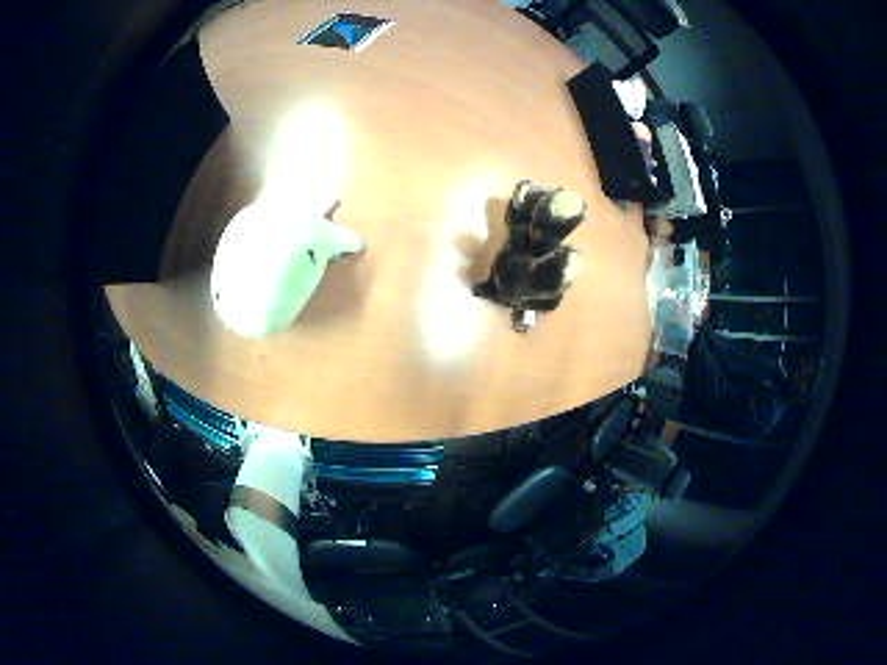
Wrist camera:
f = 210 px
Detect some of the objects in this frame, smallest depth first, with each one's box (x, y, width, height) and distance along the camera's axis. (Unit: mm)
brown plush toy: [474, 180, 114, 152]; 219 mm
black office chair: [590, 396, 48, 67]; 1135 mm

